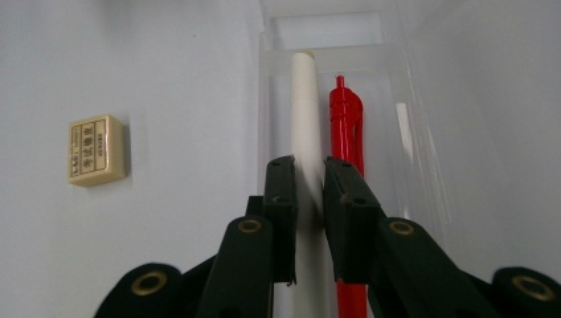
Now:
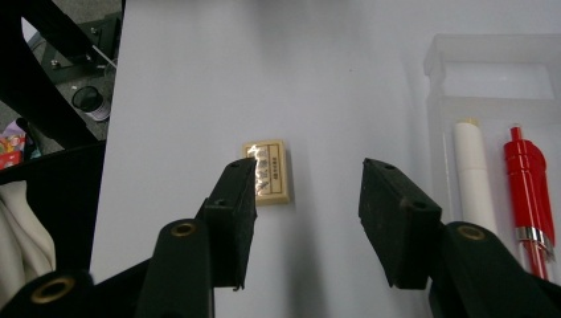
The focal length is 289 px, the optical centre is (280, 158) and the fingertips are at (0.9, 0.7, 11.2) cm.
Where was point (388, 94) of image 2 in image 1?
[229, 56]
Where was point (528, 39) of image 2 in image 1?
out of view
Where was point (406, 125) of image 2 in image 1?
[245, 84]
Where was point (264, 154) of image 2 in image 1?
[90, 131]
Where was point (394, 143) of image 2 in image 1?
[233, 104]
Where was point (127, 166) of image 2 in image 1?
out of view
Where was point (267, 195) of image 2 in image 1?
[90, 173]
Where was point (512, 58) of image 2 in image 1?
[347, 9]
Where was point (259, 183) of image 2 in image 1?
[83, 161]
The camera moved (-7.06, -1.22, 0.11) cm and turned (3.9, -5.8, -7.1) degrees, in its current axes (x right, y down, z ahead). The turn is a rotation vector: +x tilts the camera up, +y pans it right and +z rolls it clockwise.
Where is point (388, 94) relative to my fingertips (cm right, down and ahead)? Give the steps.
Same point in image 1: (229, 56)
Lens distortion: small
Without the rotation = (229, 56) rotated by (-3.9, 5.8, 7.1) degrees = (271, 75)
Disparity in x = 271 - 388 = -117 px
Pixels from centre = 271 - 280 = -9 px
Depth = (focal length × move right - pixels from centre × move ahead) / disparity = (289 × (-7.06) - (-9) × 0.11) / (-117) = (-2040.34 - (-0.99)) / (-117) = -2039.35 / (-117) = 17.4 cm
Right of the camera = (x - centre x) × depth / focal length = (388 - 280) × 17.4 / 289 = 6.5 cm
Down from the camera = (y - centre y) × depth / focal length = (94 - 158) × 17.4 / 289 = -3.9 cm
From the fingertips = (right, down, depth) - fingertips = (6.5, -3.9, 17.4) - (0.9, 0.7, 11.2) = (5.6, -4.6, 6.2) cm
If I closed now, would that point be between the fingertips? no
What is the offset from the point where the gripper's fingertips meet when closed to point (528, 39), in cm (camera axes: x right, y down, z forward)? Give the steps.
Same point in image 1: out of view, so can't triangulate
Depth by eye ≈ 15.6 cm
Right of the camera ≈ 13.6 cm
Down from the camera ≈ -6.5 cm
From the fingertips = (right, down, depth) - fingertips = (13.6, -6.5, 15.6) - (0.9, 0.7, 11.2) = (12.7, -7.2, 4.4) cm
If I closed now, would that point be between the fingertips? no
